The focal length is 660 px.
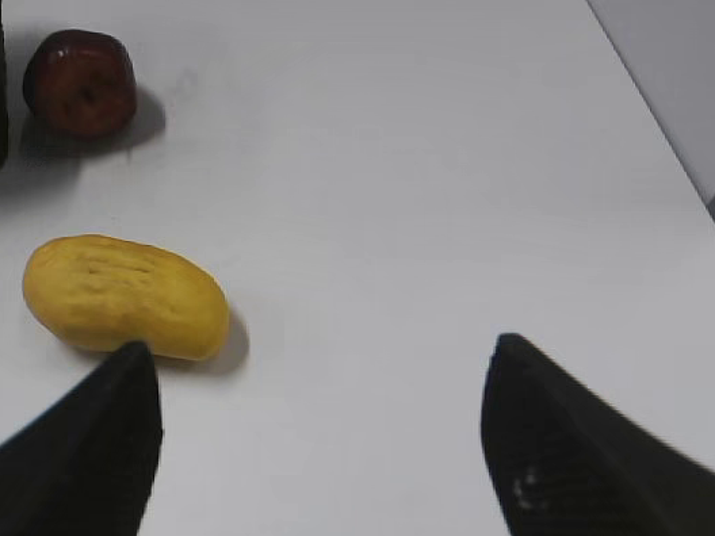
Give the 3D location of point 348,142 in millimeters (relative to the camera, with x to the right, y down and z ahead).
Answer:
(-6, -87, 460)

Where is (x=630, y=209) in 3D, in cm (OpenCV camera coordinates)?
(17.1, -3.7, 42.8)

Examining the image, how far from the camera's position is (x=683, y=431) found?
1.118 ft

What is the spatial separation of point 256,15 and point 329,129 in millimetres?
147

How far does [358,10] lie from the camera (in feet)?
1.812

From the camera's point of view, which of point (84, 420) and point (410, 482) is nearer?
point (84, 420)

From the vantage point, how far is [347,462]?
0.331m

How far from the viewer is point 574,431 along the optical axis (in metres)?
0.090

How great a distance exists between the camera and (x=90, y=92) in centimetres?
41.8

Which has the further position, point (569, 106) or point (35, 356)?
point (569, 106)

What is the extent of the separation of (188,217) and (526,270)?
210mm

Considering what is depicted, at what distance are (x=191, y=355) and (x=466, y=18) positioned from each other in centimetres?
37.2

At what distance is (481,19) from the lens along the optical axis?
1.796 feet

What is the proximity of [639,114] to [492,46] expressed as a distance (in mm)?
123

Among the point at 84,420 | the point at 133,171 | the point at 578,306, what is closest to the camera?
the point at 84,420

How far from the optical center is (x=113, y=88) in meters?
0.423

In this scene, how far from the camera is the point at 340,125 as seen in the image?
471mm

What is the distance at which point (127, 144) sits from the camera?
45.4cm

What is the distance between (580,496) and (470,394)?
268mm

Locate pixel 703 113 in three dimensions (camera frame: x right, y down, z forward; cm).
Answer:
(22.2, -10.0, 43.8)

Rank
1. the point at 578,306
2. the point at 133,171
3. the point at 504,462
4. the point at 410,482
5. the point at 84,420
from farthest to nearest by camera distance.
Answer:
the point at 133,171
the point at 578,306
the point at 410,482
the point at 504,462
the point at 84,420

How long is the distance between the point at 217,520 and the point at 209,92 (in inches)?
12.08

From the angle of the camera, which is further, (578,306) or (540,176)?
(540,176)
